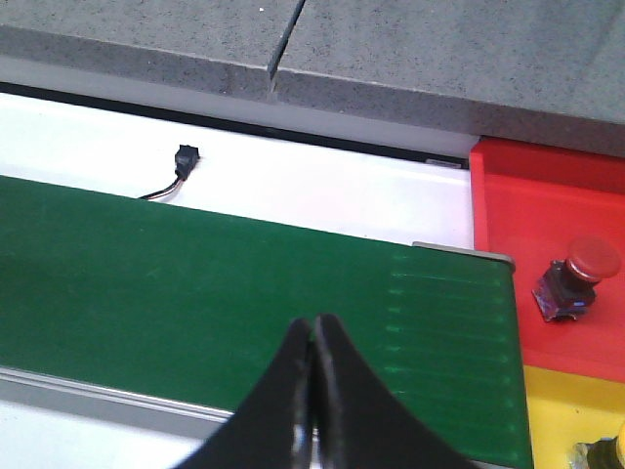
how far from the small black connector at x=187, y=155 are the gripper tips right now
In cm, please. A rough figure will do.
~42 cm.

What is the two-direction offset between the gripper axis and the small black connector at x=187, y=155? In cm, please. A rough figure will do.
Left by 13 cm, down by 4 cm.

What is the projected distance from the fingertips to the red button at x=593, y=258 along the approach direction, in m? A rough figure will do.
~0.24 m.

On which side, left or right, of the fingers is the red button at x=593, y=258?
Right.

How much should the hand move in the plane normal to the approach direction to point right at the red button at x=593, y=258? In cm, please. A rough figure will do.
Right by 21 cm, down by 8 cm.

